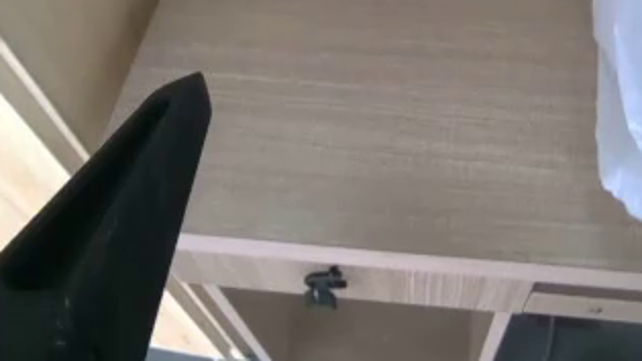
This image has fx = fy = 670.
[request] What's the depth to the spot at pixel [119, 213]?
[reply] About 10 cm from the camera.
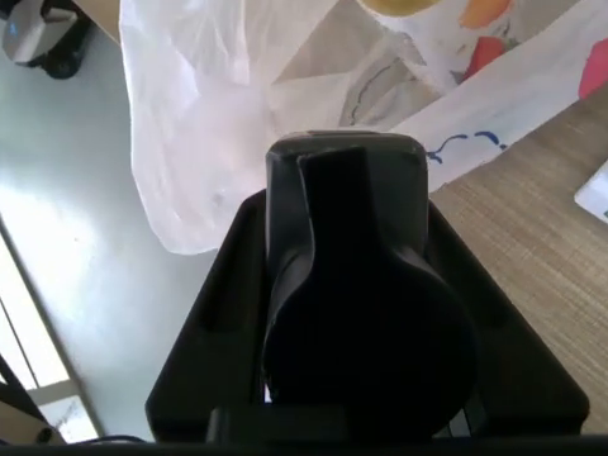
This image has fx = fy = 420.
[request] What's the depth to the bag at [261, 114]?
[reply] About 25 cm from the camera.
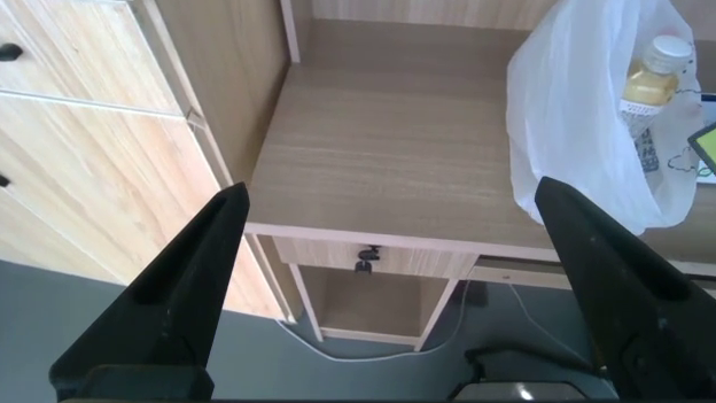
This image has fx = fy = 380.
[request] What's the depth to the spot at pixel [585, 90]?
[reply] About 39 cm from the camera.
